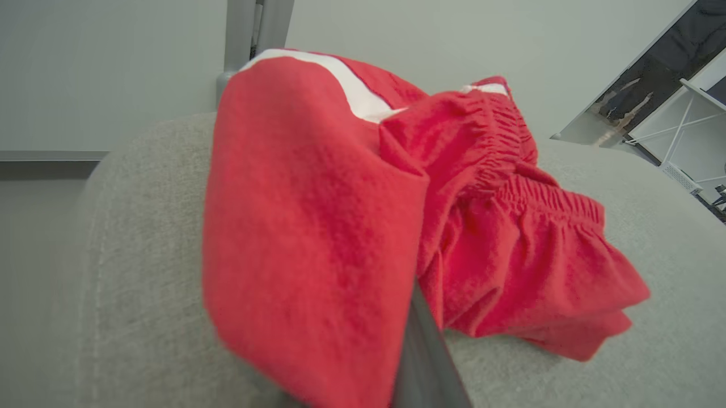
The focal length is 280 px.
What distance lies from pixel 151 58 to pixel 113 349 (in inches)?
14.96

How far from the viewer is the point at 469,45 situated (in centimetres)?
47.6

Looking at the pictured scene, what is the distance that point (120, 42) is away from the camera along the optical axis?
0.29m

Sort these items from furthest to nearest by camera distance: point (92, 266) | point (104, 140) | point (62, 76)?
point (104, 140)
point (62, 76)
point (92, 266)

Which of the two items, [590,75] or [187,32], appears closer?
[187,32]

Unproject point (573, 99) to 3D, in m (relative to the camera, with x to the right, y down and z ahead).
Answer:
(0.572, -0.280, 0.731)

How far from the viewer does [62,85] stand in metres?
0.30

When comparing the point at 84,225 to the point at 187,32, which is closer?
the point at 84,225

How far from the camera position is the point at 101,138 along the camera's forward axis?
0.37 metres

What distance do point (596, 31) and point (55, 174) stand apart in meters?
1.00

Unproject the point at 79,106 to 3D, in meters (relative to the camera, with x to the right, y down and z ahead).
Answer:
(-0.354, -0.120, 0.326)

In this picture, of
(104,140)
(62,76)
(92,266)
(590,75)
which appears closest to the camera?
(92,266)

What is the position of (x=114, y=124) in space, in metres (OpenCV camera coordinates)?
(-0.336, -0.105, 0.360)

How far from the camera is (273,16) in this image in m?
0.34

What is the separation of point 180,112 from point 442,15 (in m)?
0.41

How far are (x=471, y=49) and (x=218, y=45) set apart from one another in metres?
0.41

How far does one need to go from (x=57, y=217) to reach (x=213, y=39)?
304 mm

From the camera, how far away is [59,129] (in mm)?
336

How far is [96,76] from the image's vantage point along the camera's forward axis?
31.0cm

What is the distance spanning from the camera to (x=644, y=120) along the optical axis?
211.5 centimetres

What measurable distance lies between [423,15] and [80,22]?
0.42 metres

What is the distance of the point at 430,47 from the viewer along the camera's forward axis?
1.487 ft
